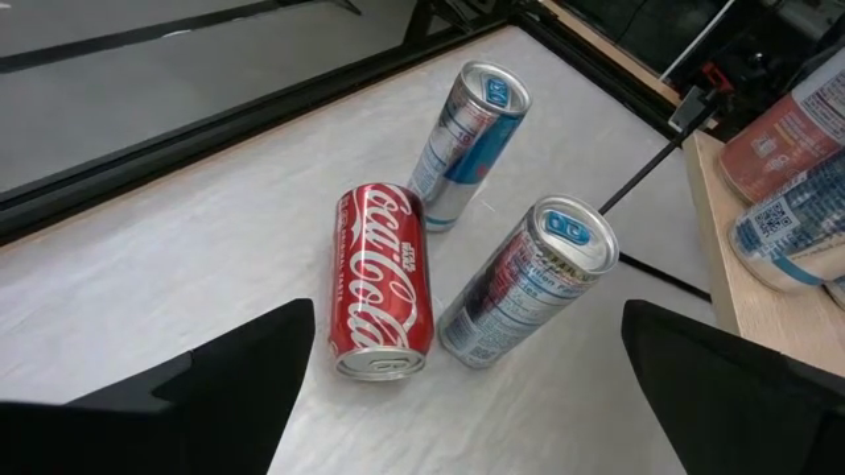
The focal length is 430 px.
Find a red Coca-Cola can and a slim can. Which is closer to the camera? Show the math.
Red Coca-Cola can: pixel (383, 321), depth ≈ 23.6 cm
Slim can: pixel (787, 231), depth ≈ 21.4 cm
Comparison: 21.4 < 23.6
Closer to the camera: slim can
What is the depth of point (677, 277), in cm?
44.7
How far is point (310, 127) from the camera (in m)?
0.39
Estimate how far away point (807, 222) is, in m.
0.21
